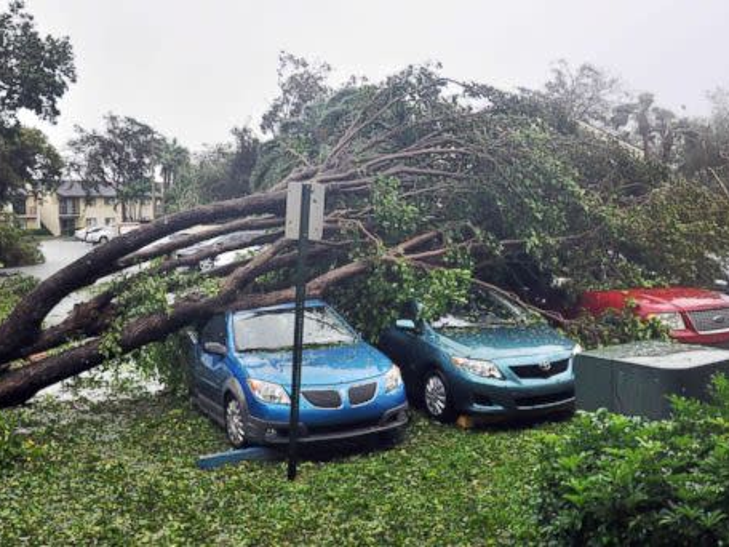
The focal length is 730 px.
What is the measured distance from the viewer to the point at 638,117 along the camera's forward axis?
21.6m

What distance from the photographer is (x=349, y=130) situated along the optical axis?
993 centimetres

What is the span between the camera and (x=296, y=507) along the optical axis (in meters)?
5.13

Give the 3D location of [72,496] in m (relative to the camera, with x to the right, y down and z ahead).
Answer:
(-2.20, 1.68, 5.54)

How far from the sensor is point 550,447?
12.1 feet

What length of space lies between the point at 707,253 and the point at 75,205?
26.0 meters

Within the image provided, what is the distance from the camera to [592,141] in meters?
10.9

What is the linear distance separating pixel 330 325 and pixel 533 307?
2.65 meters

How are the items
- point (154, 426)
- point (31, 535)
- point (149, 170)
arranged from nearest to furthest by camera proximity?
point (31, 535) < point (154, 426) < point (149, 170)

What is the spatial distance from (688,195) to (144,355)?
25.2 ft

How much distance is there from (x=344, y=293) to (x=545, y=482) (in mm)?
5576

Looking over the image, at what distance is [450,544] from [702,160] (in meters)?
12.8

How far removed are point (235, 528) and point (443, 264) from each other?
4995mm

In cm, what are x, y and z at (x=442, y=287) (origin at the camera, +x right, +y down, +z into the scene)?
(82, 14, 767)

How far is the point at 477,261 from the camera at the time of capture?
9.57 meters

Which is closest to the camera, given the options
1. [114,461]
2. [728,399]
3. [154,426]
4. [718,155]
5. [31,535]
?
[728,399]

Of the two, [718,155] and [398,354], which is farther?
[718,155]

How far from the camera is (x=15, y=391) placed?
298 inches

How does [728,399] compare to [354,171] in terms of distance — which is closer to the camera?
[728,399]

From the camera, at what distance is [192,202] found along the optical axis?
41.5 feet

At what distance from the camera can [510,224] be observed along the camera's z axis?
9409 mm

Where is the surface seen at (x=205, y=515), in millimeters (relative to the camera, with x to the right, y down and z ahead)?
(-1095, 1669, 5042)

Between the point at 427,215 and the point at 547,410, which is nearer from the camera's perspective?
the point at 547,410
